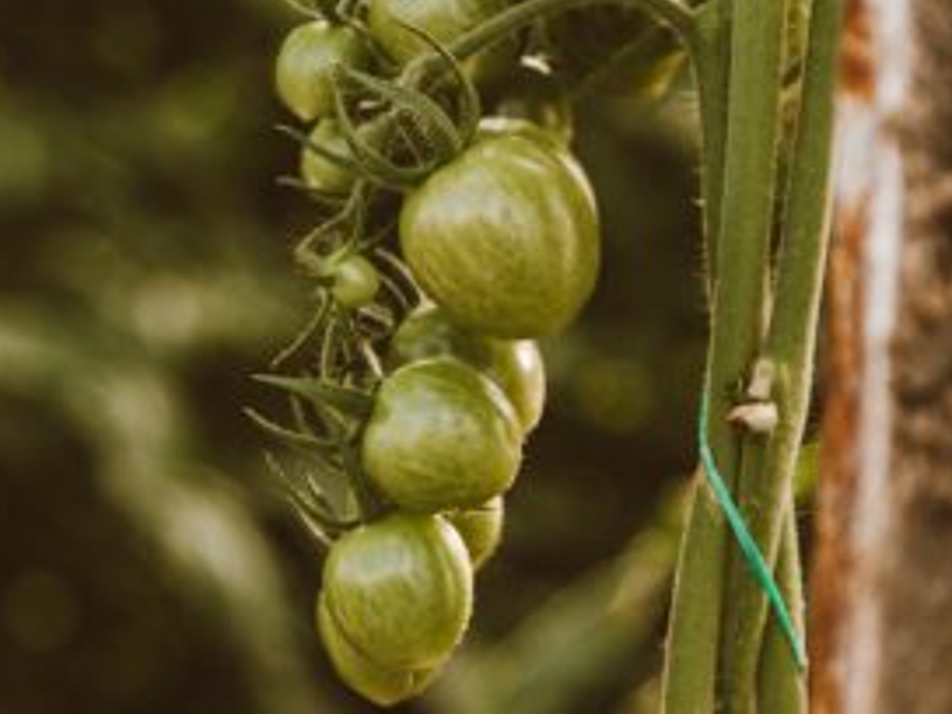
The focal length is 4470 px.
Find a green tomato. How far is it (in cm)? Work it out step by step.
Location: (505, 236)
Edges: (481, 134), (530, 337)
Size in pixels = sqrt((530 - 481)^2 + (337 - 134)^2) = 209 px
True size ≈ 3.4 cm
Distance = focal length * true size / size in pixels = 4470 * 3.4 / 209 = 72.7 cm
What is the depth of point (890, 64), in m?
0.603
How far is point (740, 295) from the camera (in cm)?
70.7
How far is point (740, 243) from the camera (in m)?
0.707
